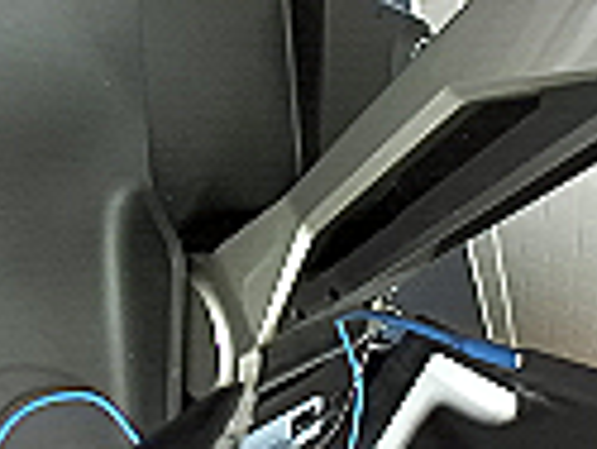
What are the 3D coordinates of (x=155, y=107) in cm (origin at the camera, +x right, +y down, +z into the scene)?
(-11.9, -9.7, 35.7)

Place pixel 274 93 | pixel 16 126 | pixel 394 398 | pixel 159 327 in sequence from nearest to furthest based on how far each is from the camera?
1. pixel 16 126
2. pixel 159 327
3. pixel 274 93
4. pixel 394 398

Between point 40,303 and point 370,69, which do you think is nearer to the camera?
point 40,303

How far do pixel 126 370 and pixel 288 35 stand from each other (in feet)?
1.155

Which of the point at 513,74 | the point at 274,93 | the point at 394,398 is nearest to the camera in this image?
the point at 513,74

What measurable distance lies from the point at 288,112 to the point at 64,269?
26.7cm

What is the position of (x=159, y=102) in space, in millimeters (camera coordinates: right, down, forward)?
(-116, -102, 360)

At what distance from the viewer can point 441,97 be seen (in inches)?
7.15

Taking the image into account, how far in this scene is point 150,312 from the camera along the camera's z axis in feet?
1.038

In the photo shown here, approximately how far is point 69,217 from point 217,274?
10.7cm

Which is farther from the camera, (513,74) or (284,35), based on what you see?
(284,35)

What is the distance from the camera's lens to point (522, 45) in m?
0.160

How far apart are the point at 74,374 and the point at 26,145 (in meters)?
0.164

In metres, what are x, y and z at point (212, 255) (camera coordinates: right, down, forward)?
(-0.062, 0.023, 0.307)

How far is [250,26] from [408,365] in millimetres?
825

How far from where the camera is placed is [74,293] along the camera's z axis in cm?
29.8

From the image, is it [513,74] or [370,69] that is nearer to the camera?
[513,74]

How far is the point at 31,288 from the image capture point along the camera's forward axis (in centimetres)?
28.0

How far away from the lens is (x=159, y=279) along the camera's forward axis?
30.8 centimetres

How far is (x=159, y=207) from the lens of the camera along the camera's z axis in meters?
0.314

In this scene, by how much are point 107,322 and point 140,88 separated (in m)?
0.174

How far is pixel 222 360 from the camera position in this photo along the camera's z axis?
0.981 ft

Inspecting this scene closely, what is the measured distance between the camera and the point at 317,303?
0.271 metres
